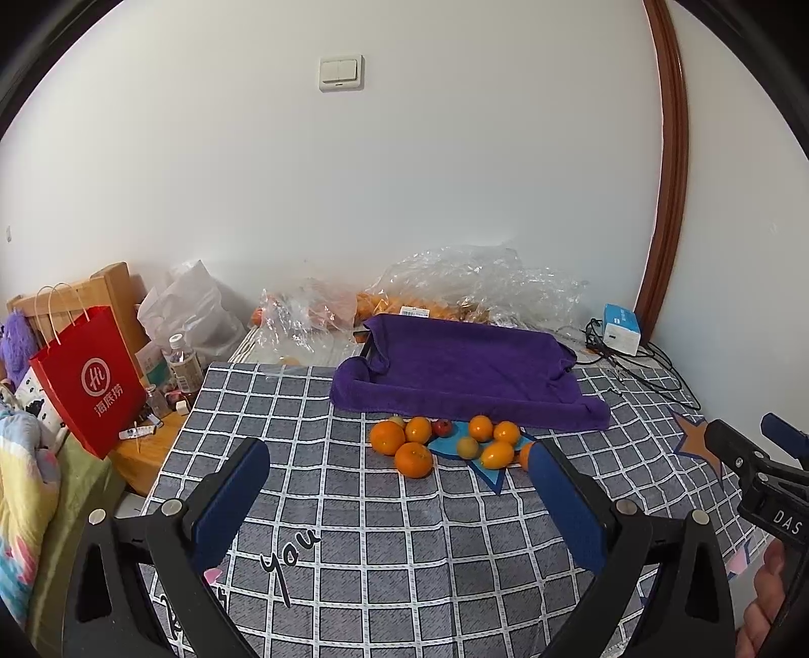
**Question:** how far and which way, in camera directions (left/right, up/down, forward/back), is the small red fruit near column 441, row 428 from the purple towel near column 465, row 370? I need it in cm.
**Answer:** 5.4 to the left, 6.3 down, 11.8 back

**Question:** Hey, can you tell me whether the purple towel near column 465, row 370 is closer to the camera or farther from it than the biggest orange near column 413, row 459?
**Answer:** farther

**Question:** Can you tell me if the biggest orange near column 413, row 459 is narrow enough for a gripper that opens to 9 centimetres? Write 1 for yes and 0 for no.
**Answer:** 1

